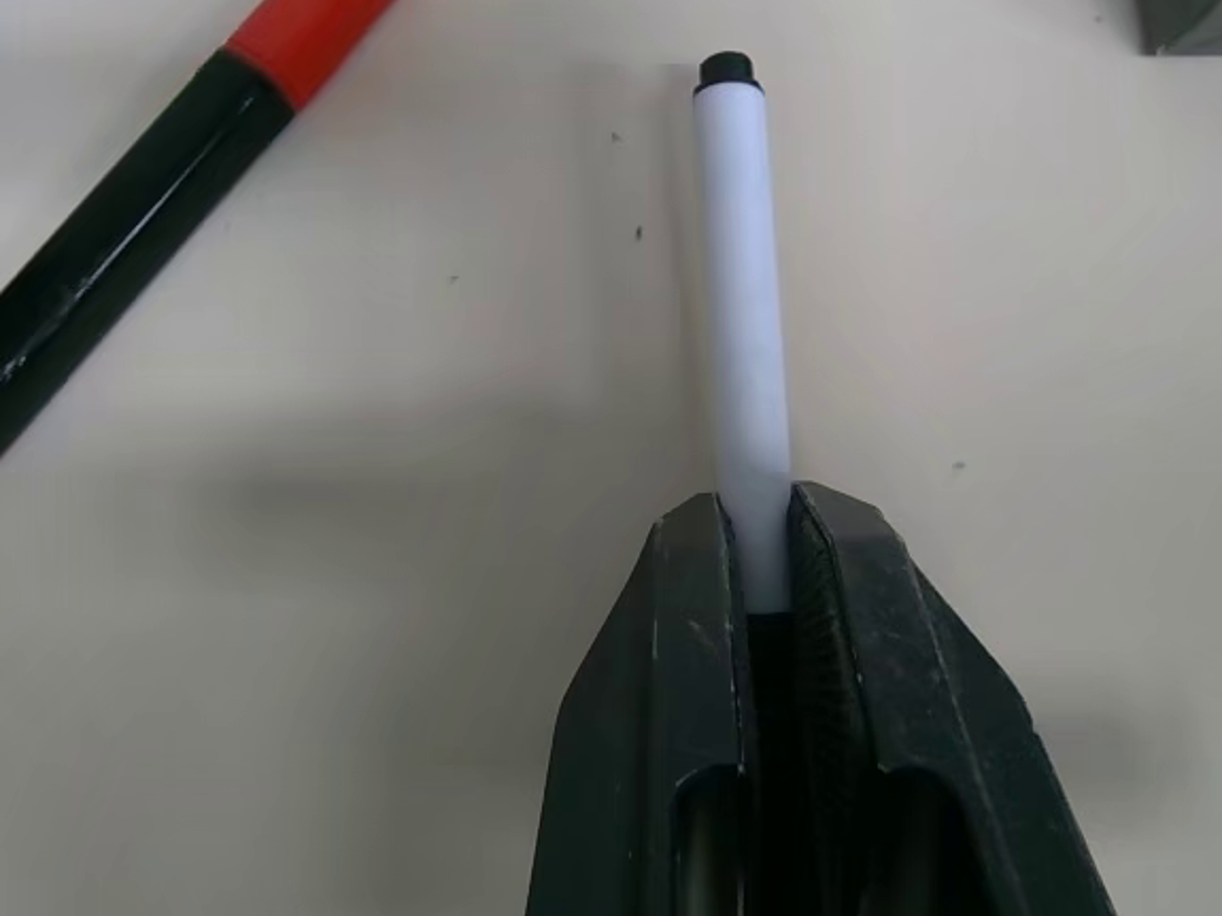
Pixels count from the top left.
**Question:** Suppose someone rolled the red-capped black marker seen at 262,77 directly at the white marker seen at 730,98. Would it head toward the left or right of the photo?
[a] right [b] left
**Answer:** a

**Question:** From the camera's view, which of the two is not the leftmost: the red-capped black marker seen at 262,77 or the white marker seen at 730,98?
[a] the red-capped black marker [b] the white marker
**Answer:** b

